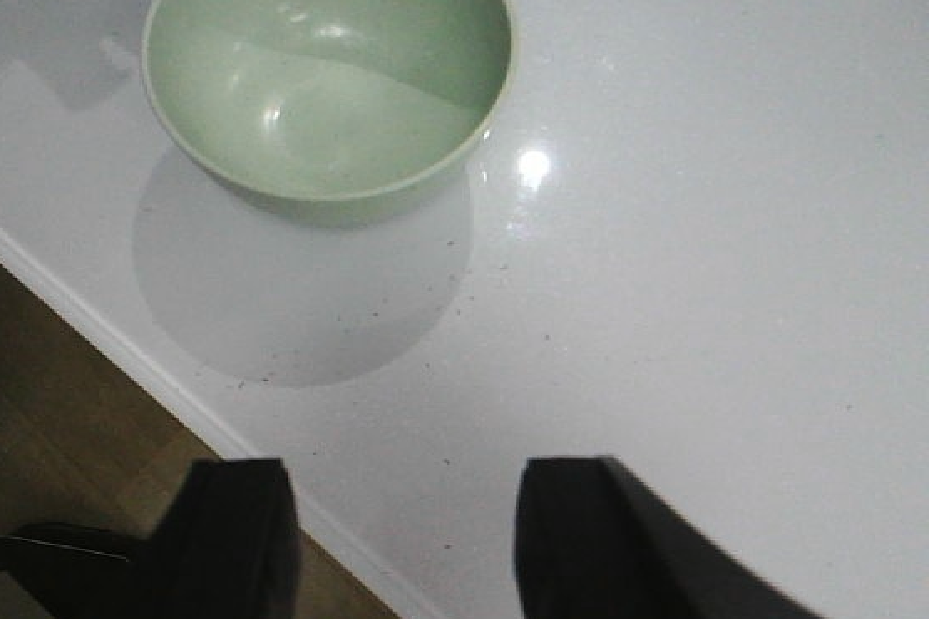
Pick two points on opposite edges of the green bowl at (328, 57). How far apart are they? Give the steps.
Actual span ≈ 12.7 cm
Edges: (144, 68), (509, 68)
Span in the image = 509 - 144 = 365 px
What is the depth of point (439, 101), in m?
0.339
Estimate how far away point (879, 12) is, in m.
0.378
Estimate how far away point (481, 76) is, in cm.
31.4
